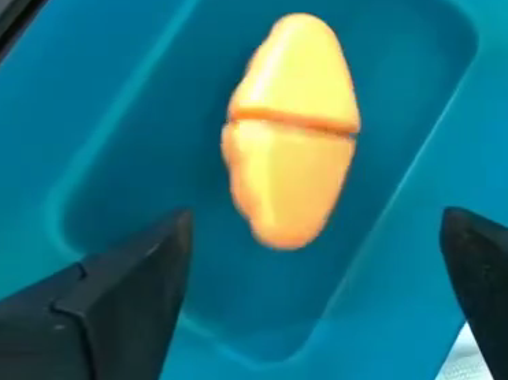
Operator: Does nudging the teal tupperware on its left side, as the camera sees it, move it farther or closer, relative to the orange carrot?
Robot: closer
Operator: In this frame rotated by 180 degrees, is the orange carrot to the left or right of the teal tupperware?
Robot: left
